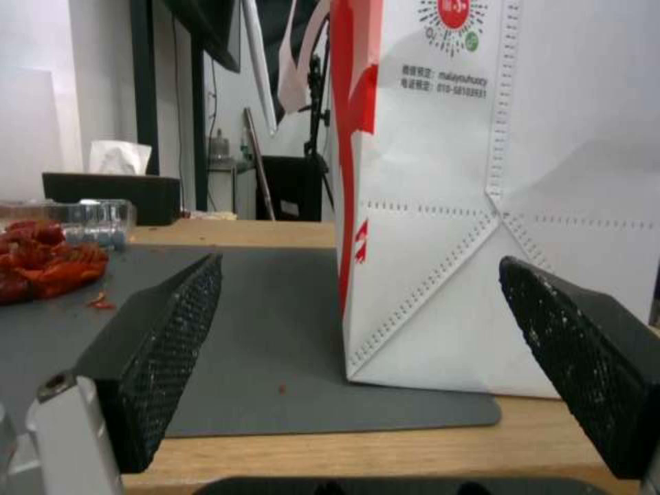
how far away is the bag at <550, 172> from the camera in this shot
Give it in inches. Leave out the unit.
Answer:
8.5
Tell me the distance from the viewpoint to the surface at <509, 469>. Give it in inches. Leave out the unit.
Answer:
7.3
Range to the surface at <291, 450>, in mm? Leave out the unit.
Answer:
195
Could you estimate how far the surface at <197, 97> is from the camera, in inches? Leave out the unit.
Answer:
51.0
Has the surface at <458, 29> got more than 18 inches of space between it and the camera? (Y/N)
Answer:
N
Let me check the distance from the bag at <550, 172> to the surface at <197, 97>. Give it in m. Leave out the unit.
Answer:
1.324
